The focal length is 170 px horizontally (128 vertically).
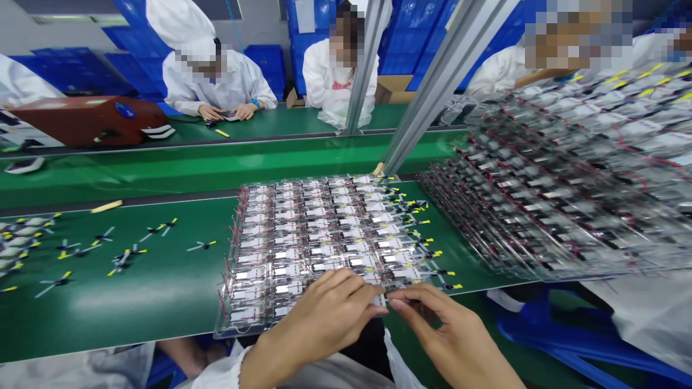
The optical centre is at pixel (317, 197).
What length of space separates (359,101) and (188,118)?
77.1 centimetres

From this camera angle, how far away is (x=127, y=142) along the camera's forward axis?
1.974ft

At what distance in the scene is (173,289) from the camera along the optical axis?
32.7 cm

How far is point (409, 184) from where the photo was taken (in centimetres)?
49.8

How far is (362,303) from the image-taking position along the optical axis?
186 mm

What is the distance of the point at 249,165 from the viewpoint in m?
1.023

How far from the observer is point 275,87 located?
2730 millimetres

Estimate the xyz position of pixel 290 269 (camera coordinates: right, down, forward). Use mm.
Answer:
(-41, 147, 262)

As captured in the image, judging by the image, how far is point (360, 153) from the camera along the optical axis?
975mm

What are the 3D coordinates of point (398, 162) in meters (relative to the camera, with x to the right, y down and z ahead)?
(0.200, -0.113, 0.421)

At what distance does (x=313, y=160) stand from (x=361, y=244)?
39.17 inches

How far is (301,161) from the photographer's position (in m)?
1.160

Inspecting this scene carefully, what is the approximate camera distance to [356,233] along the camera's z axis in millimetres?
306

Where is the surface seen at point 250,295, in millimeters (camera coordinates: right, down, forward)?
(-94, 185, 242)

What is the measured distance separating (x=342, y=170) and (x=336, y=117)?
31.1 centimetres
